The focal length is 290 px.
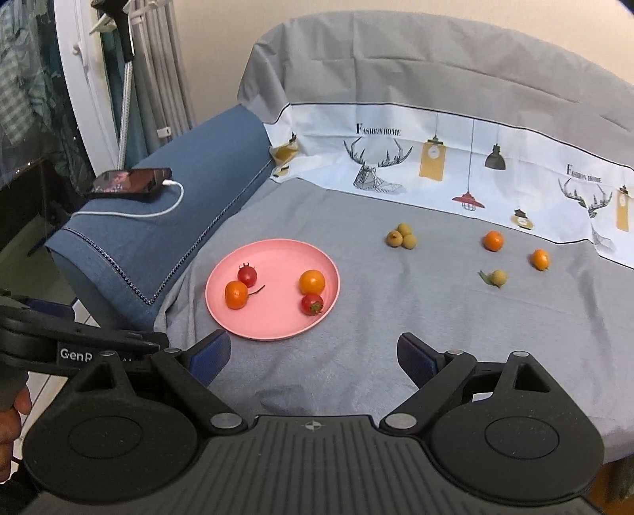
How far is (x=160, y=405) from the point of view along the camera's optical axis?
0.191 feet

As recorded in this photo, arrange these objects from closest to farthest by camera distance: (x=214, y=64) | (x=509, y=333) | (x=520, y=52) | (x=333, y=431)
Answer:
1. (x=333, y=431)
2. (x=509, y=333)
3. (x=520, y=52)
4. (x=214, y=64)

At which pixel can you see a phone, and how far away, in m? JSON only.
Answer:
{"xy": [131, 181], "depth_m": 0.397}

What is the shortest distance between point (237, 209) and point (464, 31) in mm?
719

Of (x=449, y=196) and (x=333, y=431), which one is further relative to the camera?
(x=449, y=196)

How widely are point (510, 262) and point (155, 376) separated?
1.864ft

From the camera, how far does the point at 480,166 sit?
0.635m

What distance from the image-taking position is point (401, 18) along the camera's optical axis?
528mm

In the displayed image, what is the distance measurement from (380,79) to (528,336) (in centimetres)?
65.0

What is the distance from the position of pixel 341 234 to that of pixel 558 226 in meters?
0.521

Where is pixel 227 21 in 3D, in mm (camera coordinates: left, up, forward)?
(302, 846, 738)

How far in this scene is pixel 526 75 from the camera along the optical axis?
493mm

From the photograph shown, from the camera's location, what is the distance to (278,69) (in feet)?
2.174

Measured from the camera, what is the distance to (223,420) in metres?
0.057

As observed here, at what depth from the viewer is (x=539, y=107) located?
51.8cm

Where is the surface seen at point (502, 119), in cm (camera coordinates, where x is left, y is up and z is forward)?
(-47.1, 36.8, 57.1)

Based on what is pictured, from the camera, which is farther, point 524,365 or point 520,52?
point 520,52

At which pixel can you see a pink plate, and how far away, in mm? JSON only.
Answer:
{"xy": [274, 329], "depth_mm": 393}

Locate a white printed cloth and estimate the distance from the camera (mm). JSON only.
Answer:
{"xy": [456, 159], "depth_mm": 655}

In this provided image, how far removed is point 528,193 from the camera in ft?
1.920
